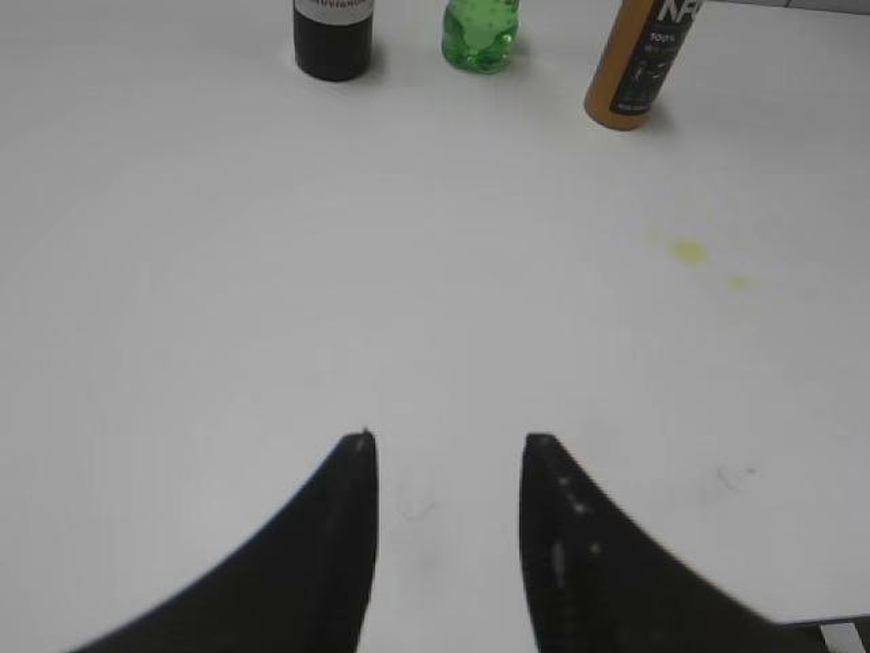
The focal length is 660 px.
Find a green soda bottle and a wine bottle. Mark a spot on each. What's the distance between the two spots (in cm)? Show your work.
Green soda bottle: at (479, 26), depth ~ 49.5 cm
Wine bottle: at (331, 27), depth ~ 46.9 cm
Offset across the image ~ 10.6 cm
Depth offset = 49.5 - 46.9 = 2.6 cm
Distance = sqrt(offset across the image**2 + depth offset**2) = sqrt(10.6**2 + 2.6**2) = 10.9 cm
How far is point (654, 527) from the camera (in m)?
0.32
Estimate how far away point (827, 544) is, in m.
0.33
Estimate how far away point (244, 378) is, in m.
0.35
